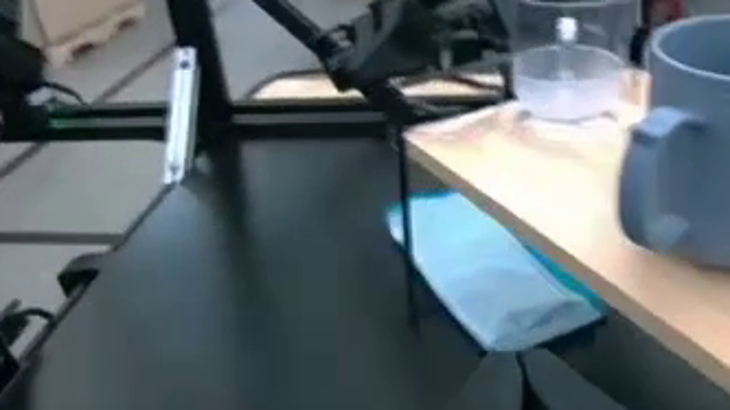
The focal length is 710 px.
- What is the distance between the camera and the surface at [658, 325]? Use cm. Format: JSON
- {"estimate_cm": 27.6}
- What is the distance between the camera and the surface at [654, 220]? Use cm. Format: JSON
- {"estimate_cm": 27.8}
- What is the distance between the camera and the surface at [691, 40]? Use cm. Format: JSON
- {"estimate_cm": 31.4}
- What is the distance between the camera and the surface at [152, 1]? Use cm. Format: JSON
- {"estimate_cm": 422.2}
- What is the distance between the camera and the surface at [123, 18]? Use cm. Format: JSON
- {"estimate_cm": 397.1}
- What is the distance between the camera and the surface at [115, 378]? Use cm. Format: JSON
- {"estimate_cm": 51.6}
